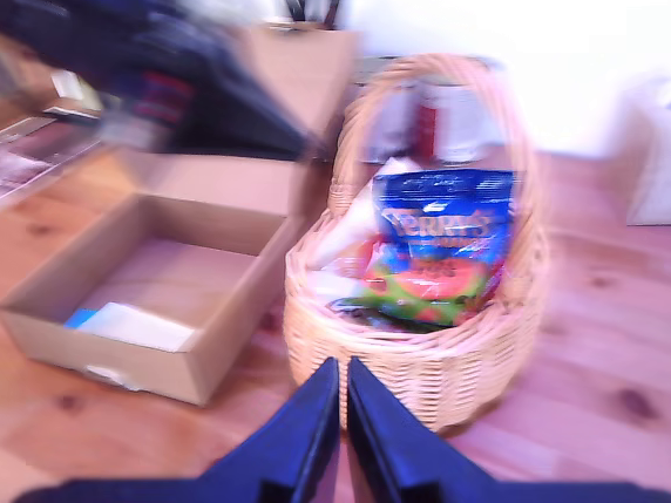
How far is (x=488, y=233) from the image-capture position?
1.345 feet

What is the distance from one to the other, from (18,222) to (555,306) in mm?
658

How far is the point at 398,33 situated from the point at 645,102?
33.7cm

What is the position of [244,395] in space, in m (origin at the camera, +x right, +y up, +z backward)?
(-0.079, -0.125, -0.457)

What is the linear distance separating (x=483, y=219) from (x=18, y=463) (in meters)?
0.41

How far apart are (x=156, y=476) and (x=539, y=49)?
0.65m

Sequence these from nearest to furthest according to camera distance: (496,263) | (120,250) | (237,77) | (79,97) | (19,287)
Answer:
1. (237,77)
2. (496,263)
3. (19,287)
4. (120,250)
5. (79,97)

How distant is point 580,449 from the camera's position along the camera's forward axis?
0.40 m

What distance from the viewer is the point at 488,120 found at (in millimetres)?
728

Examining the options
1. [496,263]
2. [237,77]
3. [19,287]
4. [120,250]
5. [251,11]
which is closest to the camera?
[237,77]

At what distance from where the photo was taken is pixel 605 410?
427 mm

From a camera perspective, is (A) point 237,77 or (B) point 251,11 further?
(B) point 251,11

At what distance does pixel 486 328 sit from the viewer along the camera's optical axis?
345 mm

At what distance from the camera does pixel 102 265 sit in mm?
571

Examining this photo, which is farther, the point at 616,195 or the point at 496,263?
the point at 616,195

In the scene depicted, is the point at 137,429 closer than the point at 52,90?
Yes

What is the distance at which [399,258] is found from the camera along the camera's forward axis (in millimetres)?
404

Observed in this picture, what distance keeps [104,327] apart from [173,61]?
14.34 inches

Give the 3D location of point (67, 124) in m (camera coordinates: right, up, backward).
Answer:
(-0.464, 0.219, -0.927)

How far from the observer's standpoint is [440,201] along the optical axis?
0.42 m

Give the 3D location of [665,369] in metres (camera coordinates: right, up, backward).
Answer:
(0.282, -0.101, -0.455)

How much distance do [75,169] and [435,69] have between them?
637 mm

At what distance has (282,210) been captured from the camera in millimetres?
551
